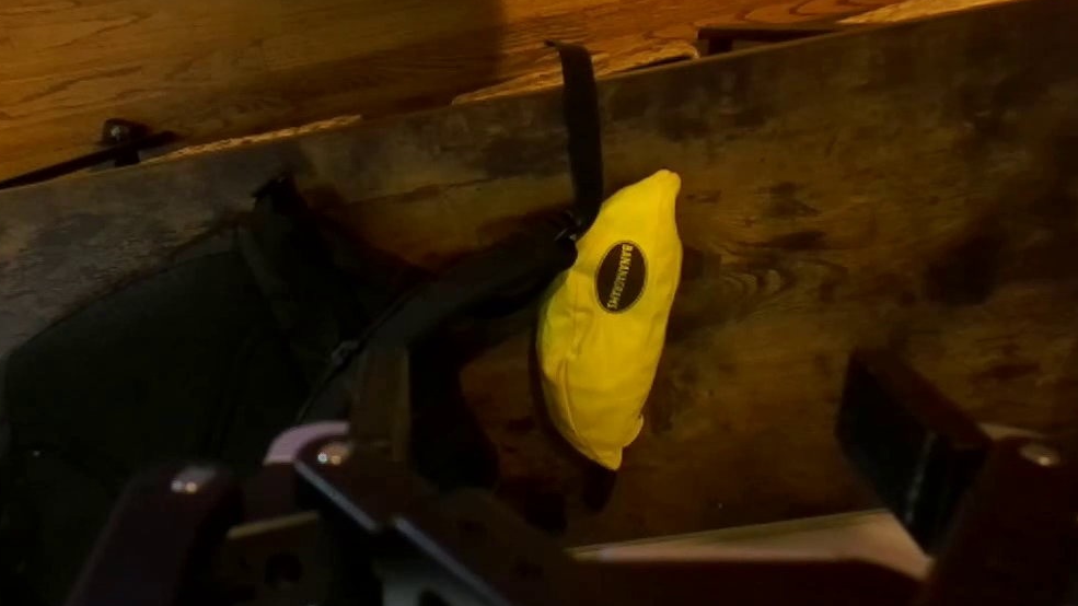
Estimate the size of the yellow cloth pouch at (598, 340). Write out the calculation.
Physical size ≈ 18.2 cm
Edge pixels: (573, 443), (638, 182)
Size in the image = √((638 - 573)² + (443 - 182)²) = 269 px
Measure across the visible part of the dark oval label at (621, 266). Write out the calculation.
Physical size ≈ 4.5 cm
Edge pixels: (621, 242), (621, 311)
Size in the image = 311 - 242 = 69 px
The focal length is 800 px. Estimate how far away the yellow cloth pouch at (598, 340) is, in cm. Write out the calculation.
Distance = focal length · physical size / size in the image = 800 · 18.2 / 269 = 54.1 cm
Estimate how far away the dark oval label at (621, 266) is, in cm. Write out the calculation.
Distance = focal length · physical size / size in the image = 800 · 4.5 / 69 = 52.2 cm
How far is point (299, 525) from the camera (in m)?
0.112
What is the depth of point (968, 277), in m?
0.550
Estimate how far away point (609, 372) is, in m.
0.529
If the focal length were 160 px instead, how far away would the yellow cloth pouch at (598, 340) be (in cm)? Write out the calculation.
Distance = focal length · physical size / size in the image = 160 · 18.2 / 269 = 10.8 cm
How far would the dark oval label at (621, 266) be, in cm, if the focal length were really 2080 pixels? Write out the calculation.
Distance = focal length · physical size / size in the image = 2080 · 4.5 / 69 = 135.7 cm
